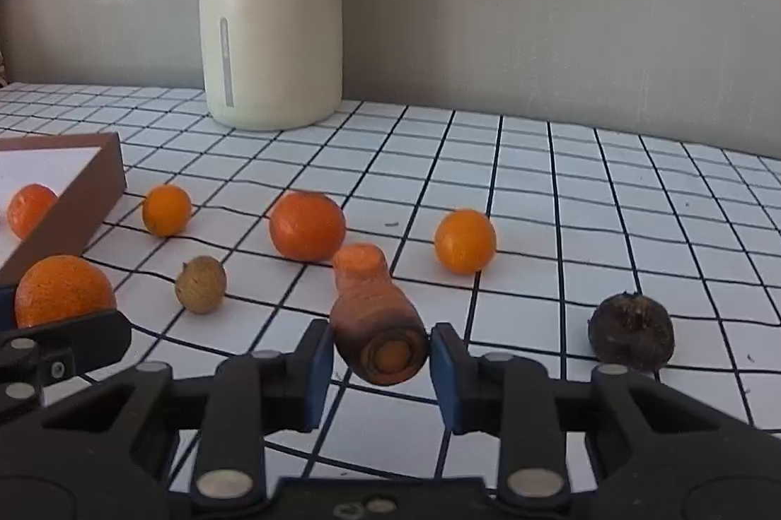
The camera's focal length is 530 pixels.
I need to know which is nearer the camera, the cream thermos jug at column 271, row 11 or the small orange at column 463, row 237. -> the small orange
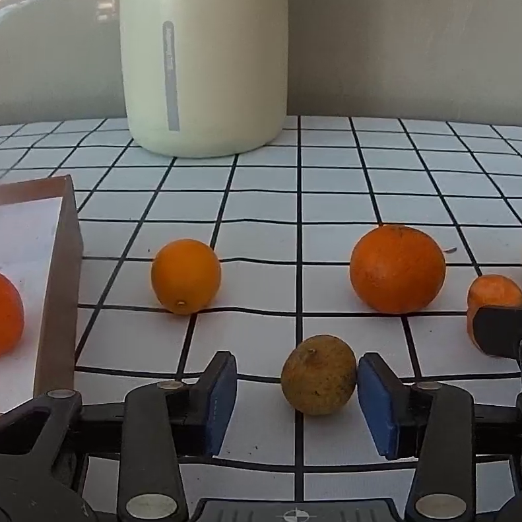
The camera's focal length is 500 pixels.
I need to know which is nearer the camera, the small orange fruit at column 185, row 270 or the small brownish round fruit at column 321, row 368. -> the small brownish round fruit
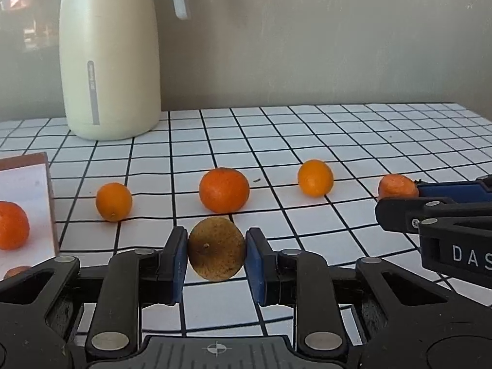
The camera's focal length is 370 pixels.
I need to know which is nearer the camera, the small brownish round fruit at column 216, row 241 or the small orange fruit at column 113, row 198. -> the small brownish round fruit
